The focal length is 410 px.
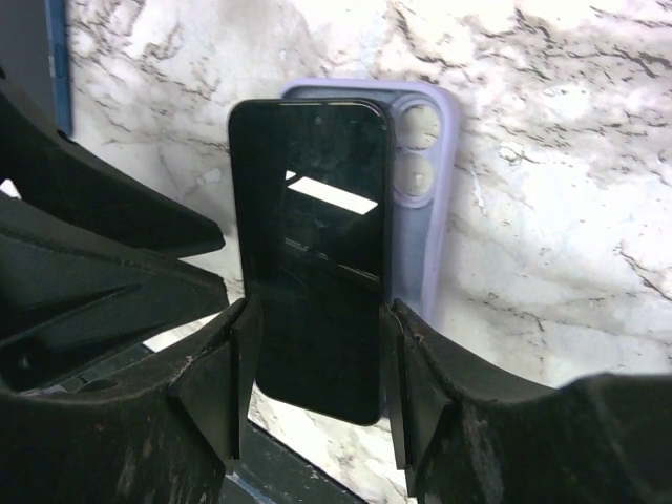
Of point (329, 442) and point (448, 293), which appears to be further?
point (329, 442)

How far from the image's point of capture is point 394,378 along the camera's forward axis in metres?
0.12

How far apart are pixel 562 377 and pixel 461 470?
12.2 centimetres

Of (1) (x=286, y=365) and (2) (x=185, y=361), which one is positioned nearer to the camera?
(2) (x=185, y=361)

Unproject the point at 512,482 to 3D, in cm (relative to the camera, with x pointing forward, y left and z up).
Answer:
(4.9, -2.1, -2.7)

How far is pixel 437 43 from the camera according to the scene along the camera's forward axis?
5.56 inches

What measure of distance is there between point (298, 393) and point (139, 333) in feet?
0.28

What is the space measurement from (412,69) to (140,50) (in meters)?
0.14

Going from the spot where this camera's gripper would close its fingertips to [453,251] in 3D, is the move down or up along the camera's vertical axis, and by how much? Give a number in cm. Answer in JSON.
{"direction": "up", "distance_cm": 2.1}

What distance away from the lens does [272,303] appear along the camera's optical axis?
0.19 metres

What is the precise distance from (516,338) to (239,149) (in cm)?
13.7

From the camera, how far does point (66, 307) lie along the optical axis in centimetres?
14.2

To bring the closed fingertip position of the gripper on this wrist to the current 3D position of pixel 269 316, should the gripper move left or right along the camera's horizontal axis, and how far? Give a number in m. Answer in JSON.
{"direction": "left", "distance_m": 0.028}

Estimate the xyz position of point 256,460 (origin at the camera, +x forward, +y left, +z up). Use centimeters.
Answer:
(28.7, 5.8, -14.4)

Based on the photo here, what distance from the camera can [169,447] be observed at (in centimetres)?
6.9

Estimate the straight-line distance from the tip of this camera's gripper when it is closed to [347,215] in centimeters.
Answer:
3.8

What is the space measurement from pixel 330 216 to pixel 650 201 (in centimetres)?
10.8

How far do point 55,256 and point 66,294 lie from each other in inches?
0.61

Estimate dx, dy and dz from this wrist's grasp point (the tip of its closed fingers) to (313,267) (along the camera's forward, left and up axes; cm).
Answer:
(2.7, 0.5, 1.4)

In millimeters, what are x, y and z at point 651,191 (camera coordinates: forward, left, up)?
(127, -98, 20)

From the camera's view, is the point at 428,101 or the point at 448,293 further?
the point at 448,293

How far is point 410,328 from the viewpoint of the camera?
0.11m

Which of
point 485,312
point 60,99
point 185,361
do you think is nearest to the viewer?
point 185,361

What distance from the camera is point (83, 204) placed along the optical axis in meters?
0.18

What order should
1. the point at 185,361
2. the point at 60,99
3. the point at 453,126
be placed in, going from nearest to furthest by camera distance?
the point at 185,361 < the point at 453,126 < the point at 60,99

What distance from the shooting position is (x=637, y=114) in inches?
4.82

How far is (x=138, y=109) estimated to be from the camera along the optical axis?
0.22 metres
